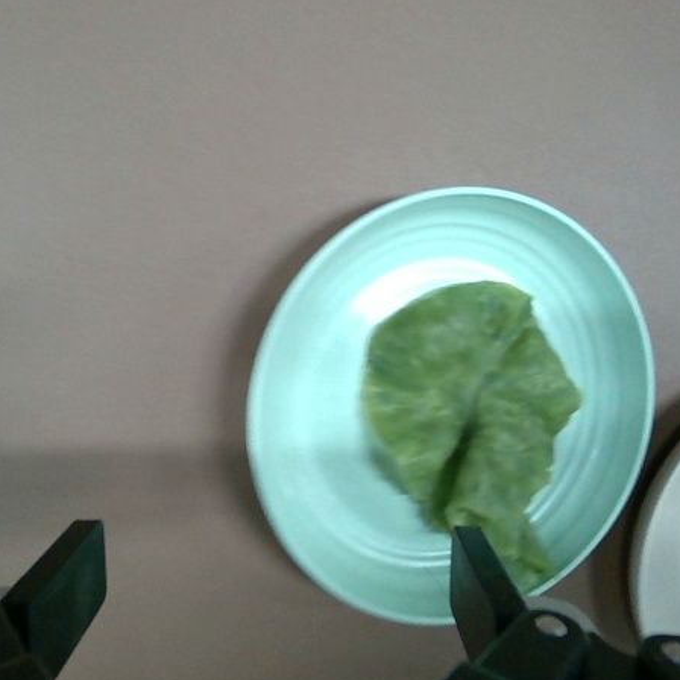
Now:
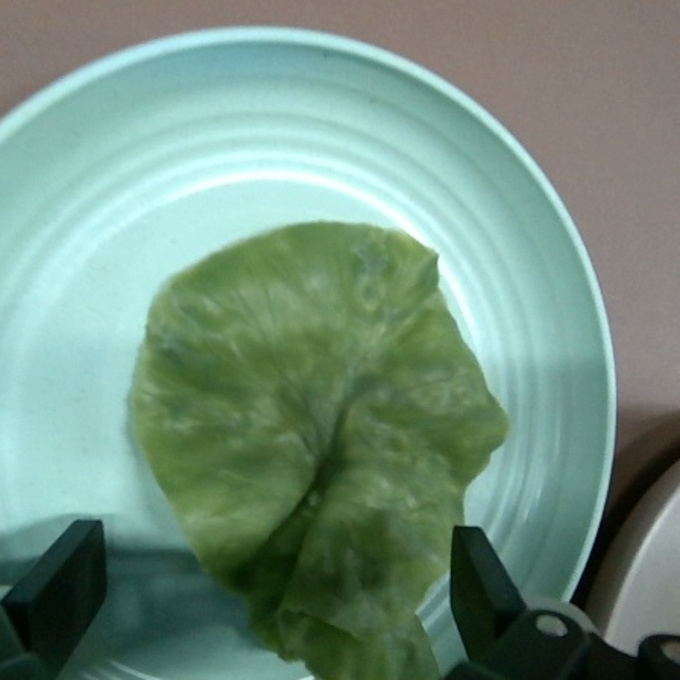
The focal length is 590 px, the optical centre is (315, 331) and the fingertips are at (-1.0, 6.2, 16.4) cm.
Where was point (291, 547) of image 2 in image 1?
[452, 473]
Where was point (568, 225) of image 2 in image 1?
[615, 270]
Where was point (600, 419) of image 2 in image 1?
[643, 393]
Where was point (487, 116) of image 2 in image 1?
[559, 213]
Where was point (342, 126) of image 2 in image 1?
[471, 226]
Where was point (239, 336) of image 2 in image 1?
[416, 356]
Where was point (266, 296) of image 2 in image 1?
[430, 333]
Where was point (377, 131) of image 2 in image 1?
[493, 226]
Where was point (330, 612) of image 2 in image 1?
[477, 508]
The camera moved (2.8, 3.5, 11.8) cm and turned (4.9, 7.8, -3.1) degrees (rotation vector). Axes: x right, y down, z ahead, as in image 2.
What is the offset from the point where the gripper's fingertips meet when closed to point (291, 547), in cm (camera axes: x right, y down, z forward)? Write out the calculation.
Match in image 1: (452, 473)
Lens distortion: small
With the camera's turn undone = (452, 473) rotated by (-4.9, -7.8, 3.1) degrees = (363, 529)
Disparity in x = 363 - 291 = 72 px
Pixels from centre = 363 - 315 = 48 px
Depth = (focal length * move right - pixels from centre * move ahead) / disparity = (590 * 2.8 - 48 * 11.8) / 72 = (1652 - 566.4) / 72 = 1085.6 / 72 = 15.1 cm
Right of the camera = (x - centre x) * depth / focal length = (291 - 315) * 15.1 / 590 = -0.6 cm
Down from the camera = (y - centre y) * depth / focal length = (547 - 331) * 15.1 / 590 = 5.5 cm
From the fingertips = (right, down, depth) - fingertips = (-0.6, 5.5, 15.1) - (-1.0, 6.2, 16.4) = (0.4, -0.7, -1.3) cm
Between the fingers? yes
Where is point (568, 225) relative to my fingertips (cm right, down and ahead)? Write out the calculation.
Match in image 1: (615, 270)
Lens distortion: small
With the camera's turn undone = (615, 270) rotated by (-4.9, -7.8, 3.1) degrees = (520, 336)
Disparity in y = 336 - 225 = 111 px
Pixels from centre = 336 - 331 = 5 px
Depth = (focal length * move down - pixels from centre * move ahead) / disparity = (590 * 3.5 - 5 * 11.8) / 111 = (2065 - 59) / 111 = 2006 / 111 = 18.1 cm
Right of the camera = (x - centre x) * depth / focal length = (568 - 315) * 18.1 / 590 = 7.8 cm
Down from the camera = (y - centre y) * depth / focal length = (225 - 331) * 18.1 / 590 = -3.3 cm
From the fingertips = (right, down, depth) - fingertips = (7.8, -3.3, 18.1) - (-1.0, 6.2, 16.4) = (8.8, -9.5, 1.7) cm
Between the fingers? no
